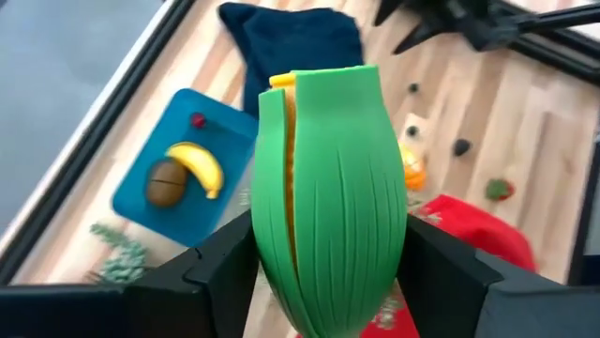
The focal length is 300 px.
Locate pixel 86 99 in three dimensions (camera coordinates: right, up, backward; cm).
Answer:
(-98.7, 33.3, -137.7)

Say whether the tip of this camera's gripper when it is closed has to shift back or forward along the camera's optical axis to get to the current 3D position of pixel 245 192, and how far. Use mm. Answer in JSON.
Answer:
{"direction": "forward", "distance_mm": 349}

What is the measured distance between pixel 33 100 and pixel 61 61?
8.79 inches

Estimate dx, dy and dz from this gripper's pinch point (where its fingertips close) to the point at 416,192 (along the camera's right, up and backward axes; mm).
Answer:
(172, -13, -371)

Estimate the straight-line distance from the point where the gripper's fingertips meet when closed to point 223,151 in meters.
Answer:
0.386

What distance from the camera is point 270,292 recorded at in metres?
0.428

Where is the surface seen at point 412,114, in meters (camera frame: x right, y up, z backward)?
(0.186, 0.098, -0.514)

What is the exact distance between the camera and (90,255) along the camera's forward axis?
0.418m

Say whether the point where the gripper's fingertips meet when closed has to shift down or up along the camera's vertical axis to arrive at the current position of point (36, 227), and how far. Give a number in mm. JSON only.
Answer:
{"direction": "down", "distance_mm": 57}

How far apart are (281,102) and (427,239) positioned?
0.053 meters

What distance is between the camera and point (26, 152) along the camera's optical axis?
1.297m

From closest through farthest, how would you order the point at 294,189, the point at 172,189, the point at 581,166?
the point at 294,189
the point at 172,189
the point at 581,166

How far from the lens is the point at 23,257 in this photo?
16.03 inches

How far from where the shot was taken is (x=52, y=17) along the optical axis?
58.06 inches

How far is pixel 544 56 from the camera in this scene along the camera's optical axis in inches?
21.94

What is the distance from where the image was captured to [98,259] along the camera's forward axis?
16.46 inches

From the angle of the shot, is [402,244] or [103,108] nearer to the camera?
[402,244]

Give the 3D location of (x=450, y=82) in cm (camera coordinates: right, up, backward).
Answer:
(26.4, 15.9, -53.7)

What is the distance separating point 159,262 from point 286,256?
409mm

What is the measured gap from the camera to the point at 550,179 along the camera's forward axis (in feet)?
1.666

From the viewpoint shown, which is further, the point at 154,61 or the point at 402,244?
the point at 154,61

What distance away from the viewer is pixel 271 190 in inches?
3.17

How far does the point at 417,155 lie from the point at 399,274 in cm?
43.8

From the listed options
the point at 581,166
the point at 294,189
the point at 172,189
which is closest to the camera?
the point at 294,189

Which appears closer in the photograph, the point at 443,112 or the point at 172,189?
the point at 172,189

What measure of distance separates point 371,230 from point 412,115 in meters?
0.479

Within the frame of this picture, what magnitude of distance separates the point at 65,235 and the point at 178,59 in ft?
1.026
